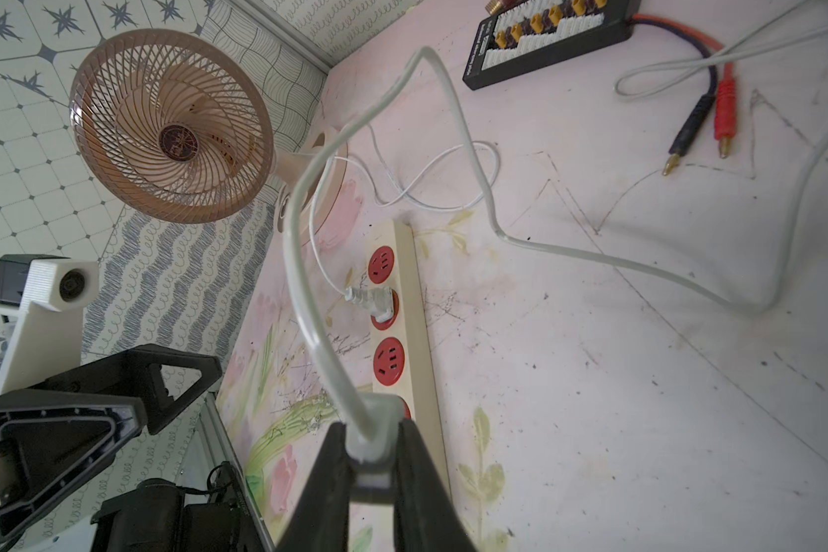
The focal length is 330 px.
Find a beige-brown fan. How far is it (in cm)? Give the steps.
Pixel: (166, 104)
Edge pixels: (103, 183), (248, 77)
Size in pixels = sqrt((248 - 103)^2 + (183 - 77)^2) = 180 px
Physical size ≈ 23.4 cm
Depth = focal length * physical size / size in pixels = 330 * 23.4 / 180 = 42.9 cm
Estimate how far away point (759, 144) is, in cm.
17.2
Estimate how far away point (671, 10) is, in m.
0.225
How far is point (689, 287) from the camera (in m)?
0.174
